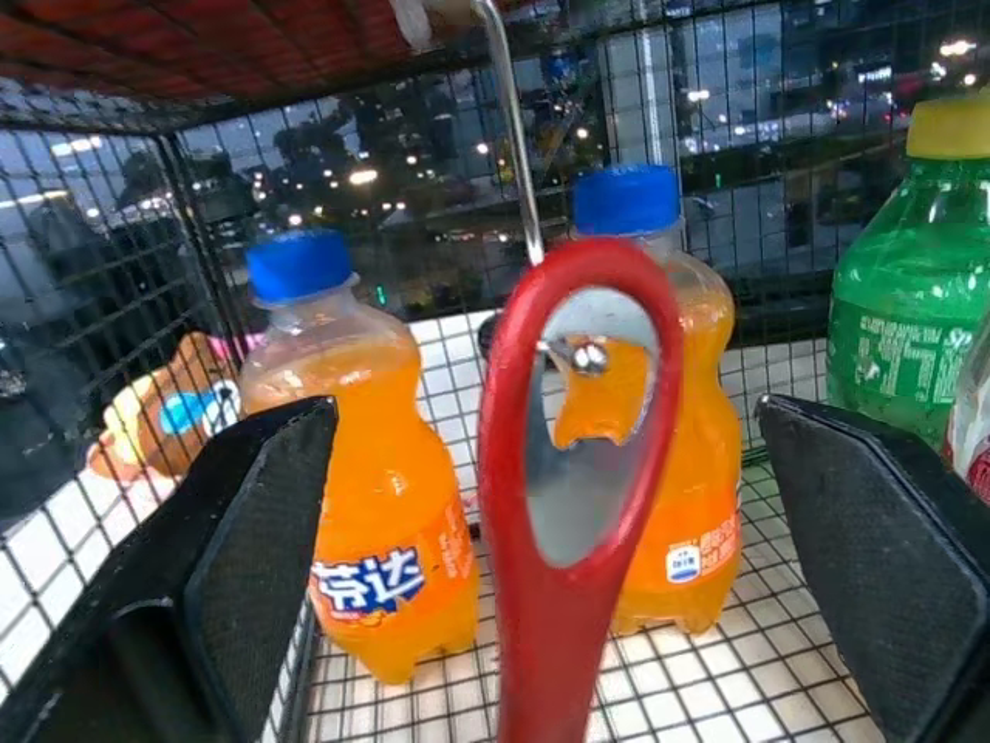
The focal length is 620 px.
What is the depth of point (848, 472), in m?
0.08
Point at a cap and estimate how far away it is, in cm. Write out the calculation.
Location: (634, 200)
Endpoints: (574, 200), (679, 200)
Apparent size = 679 - 574 = 105 px
Actual size ≈ 3.0 cm
Depth = focal length · actual size / apparent size = 620 · 3.0 / 105 = 17.7 cm
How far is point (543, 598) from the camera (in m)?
0.09
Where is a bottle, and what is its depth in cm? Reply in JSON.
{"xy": [393, 579], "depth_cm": 21.2}
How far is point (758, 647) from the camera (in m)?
0.22
